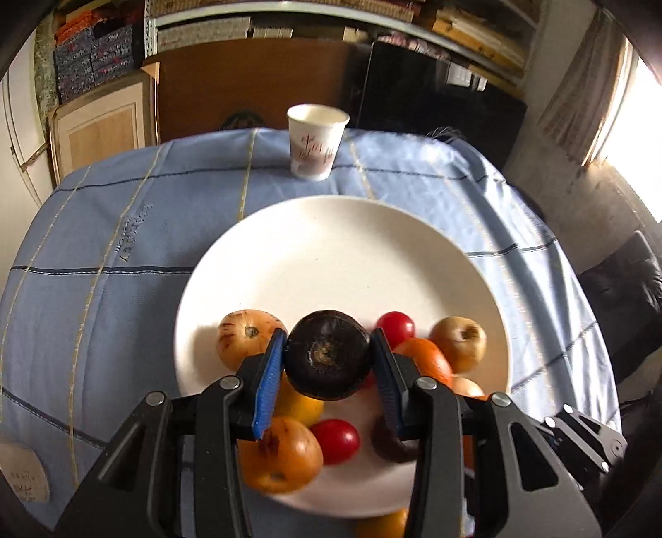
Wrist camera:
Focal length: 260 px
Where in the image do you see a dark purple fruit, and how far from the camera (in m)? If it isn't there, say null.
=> (327,356), 0.108 metres
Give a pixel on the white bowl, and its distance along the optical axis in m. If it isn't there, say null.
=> (331,232), 0.238 metres
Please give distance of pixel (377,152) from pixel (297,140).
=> ~0.167 metres.
